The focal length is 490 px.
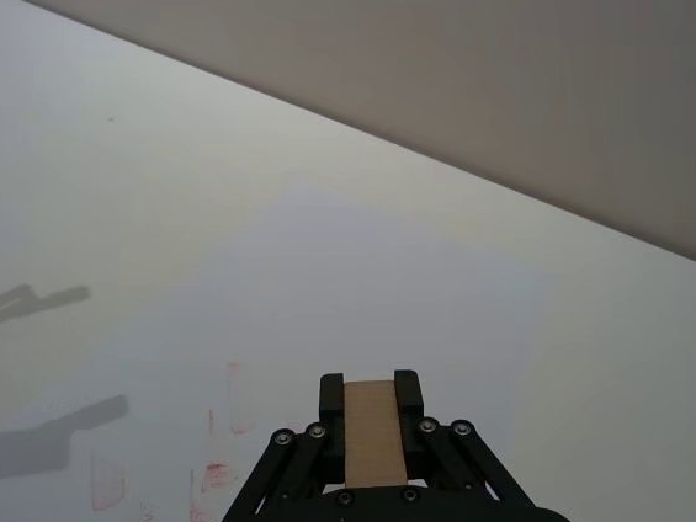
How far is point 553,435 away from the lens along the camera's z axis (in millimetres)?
261

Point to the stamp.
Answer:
[373,433]

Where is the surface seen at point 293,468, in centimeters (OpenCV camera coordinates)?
(-1.6, 6.1, 14.1)

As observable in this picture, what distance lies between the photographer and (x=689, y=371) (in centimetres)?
30.7

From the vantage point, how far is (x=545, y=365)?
295 millimetres

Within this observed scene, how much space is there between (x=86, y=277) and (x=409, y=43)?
1.020 feet

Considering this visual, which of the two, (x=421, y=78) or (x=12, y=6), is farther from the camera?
(x=12, y=6)

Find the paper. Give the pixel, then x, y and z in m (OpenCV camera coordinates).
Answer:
(383, 287), at (0.024, 0.018, 0.326)

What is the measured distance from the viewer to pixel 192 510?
20.8 cm

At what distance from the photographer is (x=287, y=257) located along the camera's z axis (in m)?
0.33

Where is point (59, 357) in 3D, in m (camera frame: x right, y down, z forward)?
(-0.149, 0.050, 0.251)

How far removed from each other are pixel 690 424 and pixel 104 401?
1.058 feet

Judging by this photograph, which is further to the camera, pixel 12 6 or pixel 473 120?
pixel 12 6

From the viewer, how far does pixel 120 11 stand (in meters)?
0.55

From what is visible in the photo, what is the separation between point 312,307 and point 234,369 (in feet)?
0.21

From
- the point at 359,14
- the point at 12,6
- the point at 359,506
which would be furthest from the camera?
the point at 12,6

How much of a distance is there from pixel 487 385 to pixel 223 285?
171 mm

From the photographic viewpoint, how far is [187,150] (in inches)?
16.27

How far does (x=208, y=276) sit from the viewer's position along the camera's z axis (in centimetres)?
31.0
